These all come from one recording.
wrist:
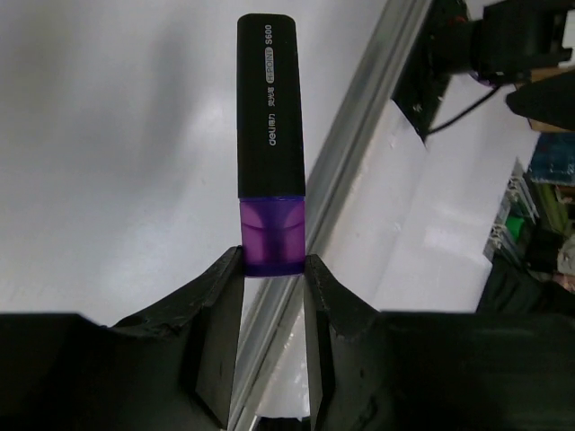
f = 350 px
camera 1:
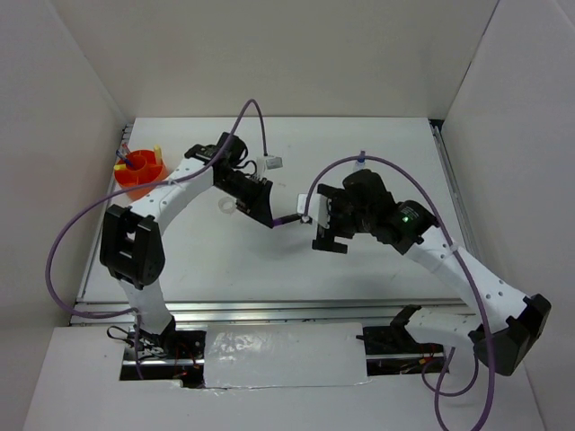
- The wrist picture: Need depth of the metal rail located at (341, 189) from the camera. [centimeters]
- 42.6 centimetres
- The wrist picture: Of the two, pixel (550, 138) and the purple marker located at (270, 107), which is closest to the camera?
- the purple marker located at (270, 107)
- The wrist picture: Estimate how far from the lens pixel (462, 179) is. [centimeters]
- 63.2 centimetres
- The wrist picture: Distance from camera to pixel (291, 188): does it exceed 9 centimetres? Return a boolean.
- true
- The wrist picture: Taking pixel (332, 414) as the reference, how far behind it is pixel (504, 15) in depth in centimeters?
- 30.4 centimetres
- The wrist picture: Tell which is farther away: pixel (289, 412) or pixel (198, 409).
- pixel (289, 412)
